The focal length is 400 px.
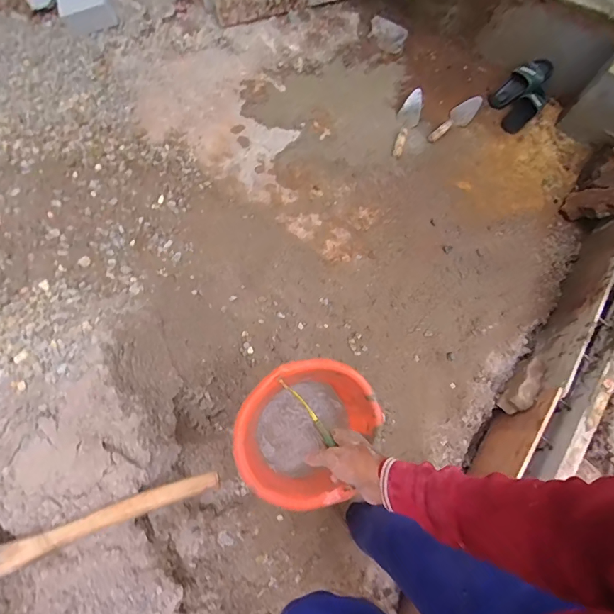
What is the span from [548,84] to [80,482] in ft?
6.87

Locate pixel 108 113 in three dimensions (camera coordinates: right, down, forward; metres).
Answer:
(-0.767, -0.745, 1.526)

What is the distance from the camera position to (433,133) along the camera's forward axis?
162.6 centimetres

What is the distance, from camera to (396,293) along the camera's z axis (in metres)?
1.43

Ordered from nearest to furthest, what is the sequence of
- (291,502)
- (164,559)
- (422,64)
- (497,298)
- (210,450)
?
(291,502), (164,559), (210,450), (497,298), (422,64)

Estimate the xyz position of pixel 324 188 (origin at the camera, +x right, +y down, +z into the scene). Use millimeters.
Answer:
(68, -462, 1540)

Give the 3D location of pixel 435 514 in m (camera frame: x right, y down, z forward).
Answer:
(0.145, 0.234, 0.447)

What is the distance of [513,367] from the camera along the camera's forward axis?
1.36 m

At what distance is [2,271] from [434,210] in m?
1.49

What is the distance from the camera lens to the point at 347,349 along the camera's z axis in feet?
4.46

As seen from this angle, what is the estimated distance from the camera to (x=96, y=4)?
1.67 m

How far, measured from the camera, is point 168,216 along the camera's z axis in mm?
1343

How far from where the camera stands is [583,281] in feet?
5.18

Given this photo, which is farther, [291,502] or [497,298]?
[497,298]

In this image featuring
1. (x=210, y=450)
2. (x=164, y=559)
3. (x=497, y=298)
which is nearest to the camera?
(x=164, y=559)

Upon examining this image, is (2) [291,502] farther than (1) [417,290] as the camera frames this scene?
No

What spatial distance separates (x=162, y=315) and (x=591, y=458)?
150.2 cm

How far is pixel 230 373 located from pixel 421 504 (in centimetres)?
85.8

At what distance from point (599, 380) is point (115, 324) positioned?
148.0 centimetres

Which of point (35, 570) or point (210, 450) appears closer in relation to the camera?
point (35, 570)

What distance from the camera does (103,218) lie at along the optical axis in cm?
124.1

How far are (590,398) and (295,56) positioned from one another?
1.75 metres

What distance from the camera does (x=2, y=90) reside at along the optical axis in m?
1.44
